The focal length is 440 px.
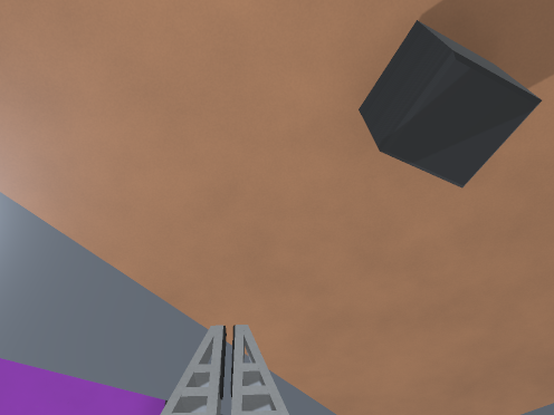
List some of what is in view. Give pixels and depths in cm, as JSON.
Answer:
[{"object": "block", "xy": [443, 106], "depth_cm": 13.3}]

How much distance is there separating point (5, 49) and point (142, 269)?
0.355 feet

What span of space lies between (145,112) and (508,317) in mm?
221

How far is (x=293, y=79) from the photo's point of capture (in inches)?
6.30

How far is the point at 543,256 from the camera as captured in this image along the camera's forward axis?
0.731 feet

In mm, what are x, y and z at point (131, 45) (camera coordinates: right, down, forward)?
(-49, -55, 149)

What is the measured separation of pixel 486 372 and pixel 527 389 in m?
0.042

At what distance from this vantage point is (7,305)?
0.219 metres

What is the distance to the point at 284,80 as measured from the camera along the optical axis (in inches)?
6.30

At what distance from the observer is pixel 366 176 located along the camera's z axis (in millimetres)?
187

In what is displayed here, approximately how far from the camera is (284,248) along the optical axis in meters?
0.208

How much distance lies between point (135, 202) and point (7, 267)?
77mm

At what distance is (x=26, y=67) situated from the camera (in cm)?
15.0

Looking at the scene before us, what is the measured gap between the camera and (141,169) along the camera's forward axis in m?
0.177

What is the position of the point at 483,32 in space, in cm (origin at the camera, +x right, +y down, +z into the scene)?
(7.0, -5.9, 15.6)
